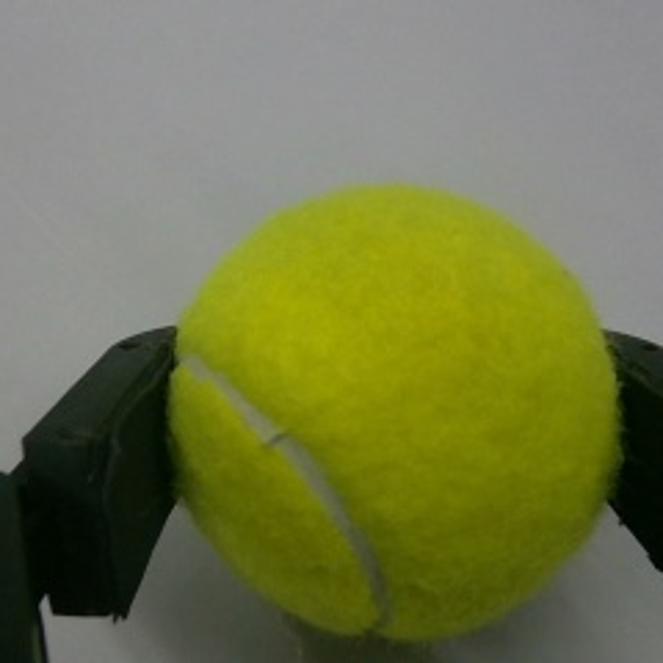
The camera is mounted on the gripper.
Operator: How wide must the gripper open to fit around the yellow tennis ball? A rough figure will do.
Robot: 57 mm
